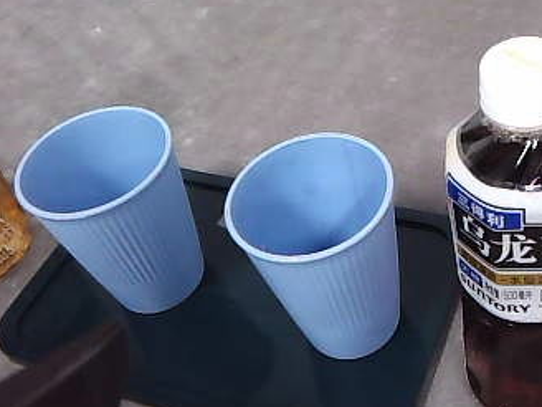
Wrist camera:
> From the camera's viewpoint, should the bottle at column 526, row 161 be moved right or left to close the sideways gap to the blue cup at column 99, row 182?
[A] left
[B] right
A
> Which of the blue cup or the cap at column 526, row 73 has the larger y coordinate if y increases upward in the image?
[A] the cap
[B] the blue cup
A
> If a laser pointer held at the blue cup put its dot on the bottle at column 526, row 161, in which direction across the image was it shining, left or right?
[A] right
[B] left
A
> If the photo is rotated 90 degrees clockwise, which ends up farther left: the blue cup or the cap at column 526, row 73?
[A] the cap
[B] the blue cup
B
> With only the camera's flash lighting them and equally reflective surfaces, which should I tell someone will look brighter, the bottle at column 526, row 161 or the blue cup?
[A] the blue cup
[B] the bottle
B
